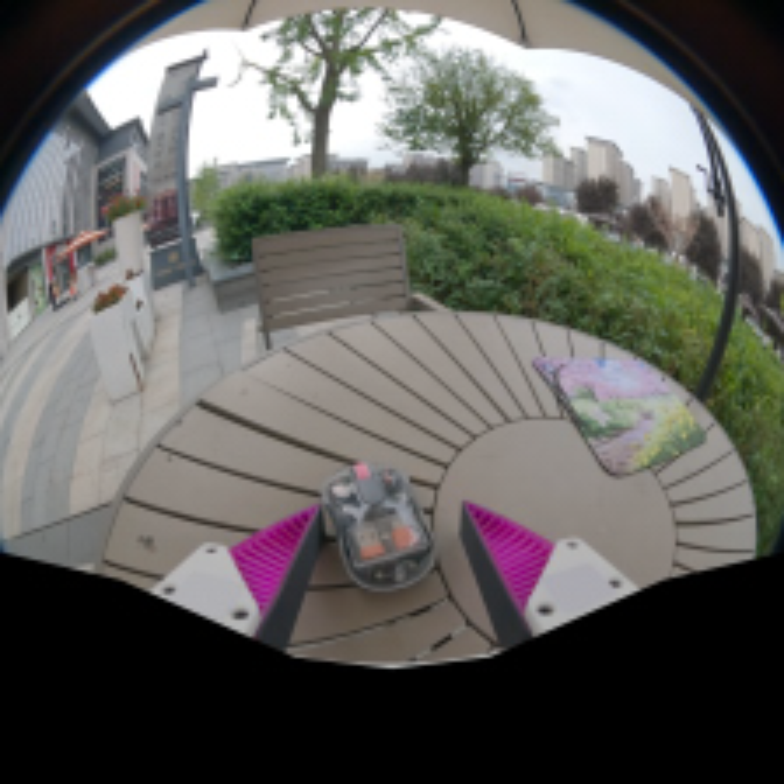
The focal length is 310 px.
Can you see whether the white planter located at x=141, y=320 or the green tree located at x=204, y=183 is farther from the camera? the green tree
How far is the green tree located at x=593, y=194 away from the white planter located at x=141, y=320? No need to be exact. It's about 696cm.
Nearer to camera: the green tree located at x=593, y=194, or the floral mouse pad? The floral mouse pad, by the look of it.
